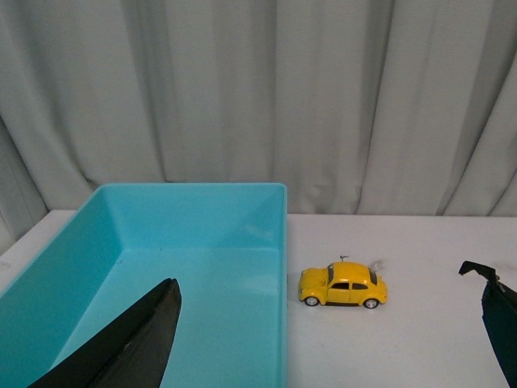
the bin at (221,319) along-axis offset from the fingertips:
22.2 centimetres
the toy at (343,285) approach depth from fingertips:
24.4 centimetres
planar TCP move to the toy at (343,285):
right by 5.2 centimetres, then down by 22.5 centimetres
hand-cam up/down offset from the gripper axis to the bin at (221,319):
down by 25.5 centimetres
lateral correction for the bin at (221,319):
left by 8.7 centimetres
